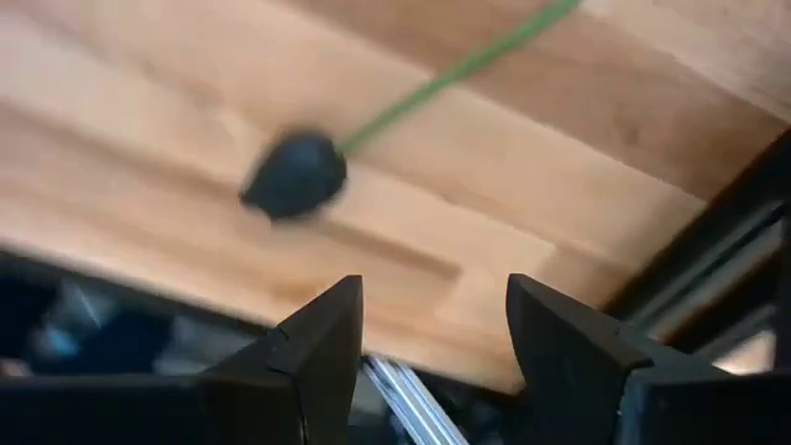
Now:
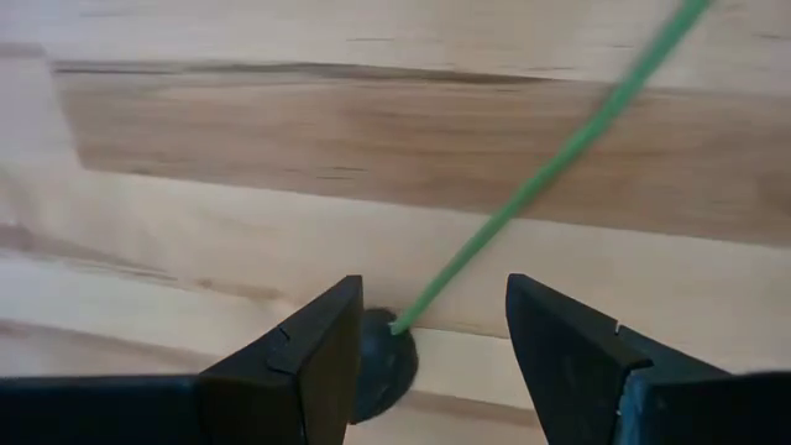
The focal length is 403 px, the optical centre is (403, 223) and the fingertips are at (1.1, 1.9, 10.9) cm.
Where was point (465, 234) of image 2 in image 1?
[410, 83]
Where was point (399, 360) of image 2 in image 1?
[336, 175]
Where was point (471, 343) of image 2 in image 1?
[392, 185]
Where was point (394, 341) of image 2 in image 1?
[334, 159]
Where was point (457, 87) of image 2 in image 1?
out of view
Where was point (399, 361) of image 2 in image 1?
[336, 176]
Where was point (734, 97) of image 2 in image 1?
[628, 35]
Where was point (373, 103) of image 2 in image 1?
out of view
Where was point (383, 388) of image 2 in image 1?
[318, 195]
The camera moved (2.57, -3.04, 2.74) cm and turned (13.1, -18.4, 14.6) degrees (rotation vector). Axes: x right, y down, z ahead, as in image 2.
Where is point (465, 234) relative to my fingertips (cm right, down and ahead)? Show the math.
Match in image 1: (410, 83)
Lens distortion: small
With the camera's turn undone = (410, 83) rotated by (-13.1, 18.4, -14.6) degrees = (515, 162)
Parallax in y = 162 - 234 = -72 px
Pixels from centre = 162 - 223 = -61 px
Depth = (focal length · move down - pixels from centre · move ahead) / parallax = (403 · (-3.04) - (-61) · 2.74) / (-72) = (-1225.12 - (-167.14)) / (-72) = -1057.98 / (-72) = 14.7 cm
Right of the camera = (x - centre x) · depth / focal length = (465 - 403) · 14.7 / 403 = 2.3 cm
Down from the camera = (y - centre y) · depth / focal length = (234 - 223) · 14.7 / 403 = 0.4 cm
Offset = (right, down, depth) - fingertips = (2.3, 0.4, 14.7) - (1.1, 1.9, 10.9) = (1.2, -1.5, 3.8) cm
Would the fingertips close on that exact spot? no
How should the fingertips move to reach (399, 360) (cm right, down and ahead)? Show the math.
Match in image 1: (336, 175)
Lens distortion: small
With the camera's turn undone = (336, 175) rotated by (-13.1, 18.4, -14.6) degrees = (468, 269)
Parallax in y = 269 - 360 = -91 px
Pixels from centre = 269 - 223 = 46 px
Depth = (focal length · move down - pixels from centre · move ahead) / parallax = (403 · (-3.04) - 46 · 2.74) / (-91) = (-1225.12 - 126.04) / (-91) = -1351.16 / (-91) = 14.8 cm
Right of the camera = (x - centre x) · depth / focal length = (399 - 403) · 14.8 / 403 = -0.1 cm
Down from the camera = (y - centre y) · depth / focal length = (360 - 223) · 14.8 / 403 = 5.0 cm
Offset = (right, down, depth) - fingertips = (-0.1, 5.0, 14.8) - (1.1, 1.9, 10.9) = (-1.2, 3.1, 3.9) cm
Would the fingertips close on that exact spot? no
